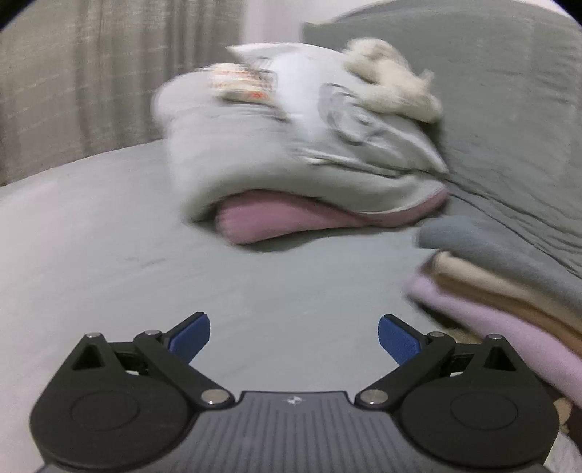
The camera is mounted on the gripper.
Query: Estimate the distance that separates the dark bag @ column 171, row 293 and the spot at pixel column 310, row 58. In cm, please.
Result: not found
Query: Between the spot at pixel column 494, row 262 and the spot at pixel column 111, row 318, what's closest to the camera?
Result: spot at pixel column 494, row 262
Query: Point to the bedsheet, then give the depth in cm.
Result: column 146, row 255, 43.6 cm
